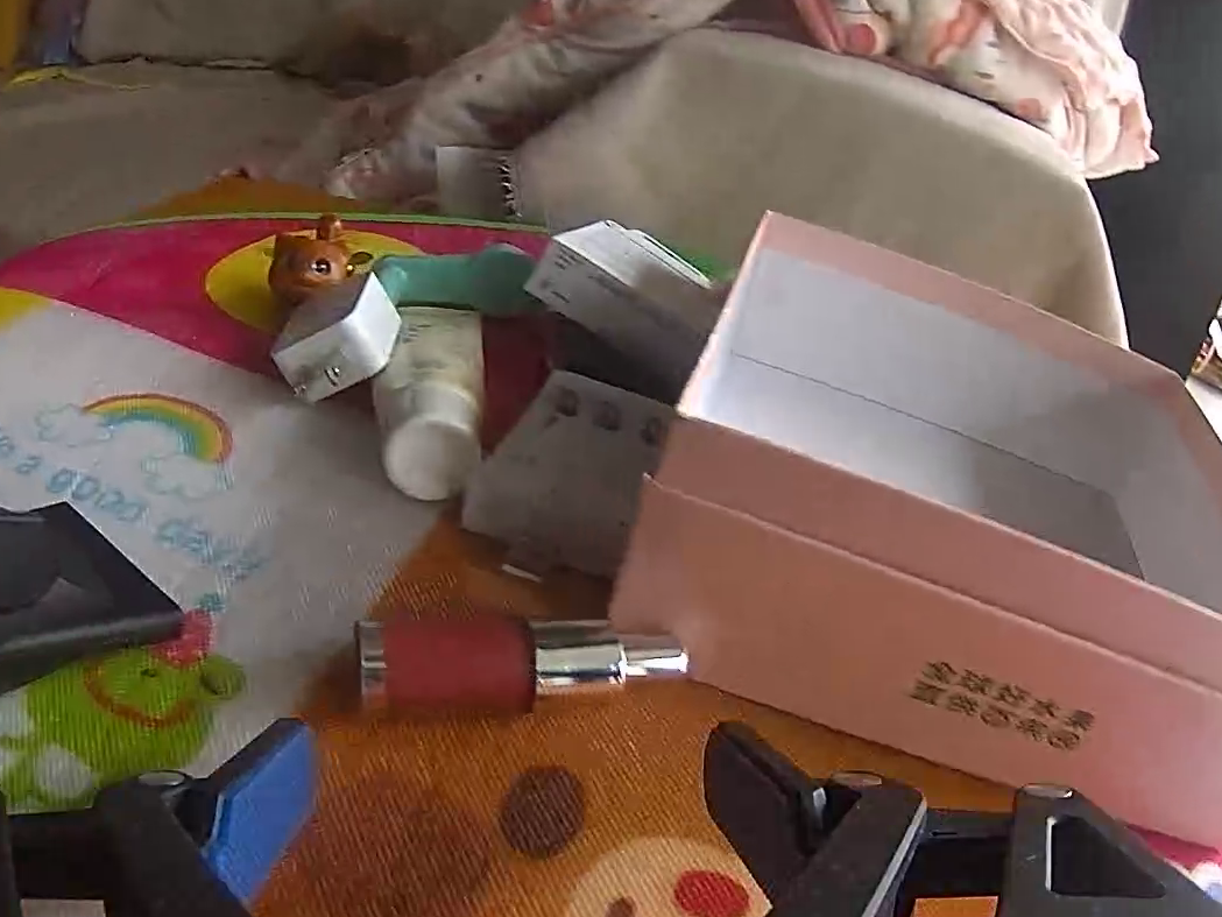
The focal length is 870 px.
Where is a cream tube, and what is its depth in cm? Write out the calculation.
Location: (426, 397)
Edge pixels: (374, 403), (481, 403)
Span in the image = 481 − 374 = 107 px
Actual span ≈ 3.2 cm
Distance = focal length × actual span / span in the image = 870 × 3.2 / 107 = 26.0 cm
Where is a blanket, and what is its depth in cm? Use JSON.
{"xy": [963, 14], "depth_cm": 38.0}
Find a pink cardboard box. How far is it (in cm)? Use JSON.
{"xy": [932, 519], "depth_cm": 16.8}
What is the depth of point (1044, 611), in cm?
16.7
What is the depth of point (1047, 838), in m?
0.074
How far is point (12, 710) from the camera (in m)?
0.170
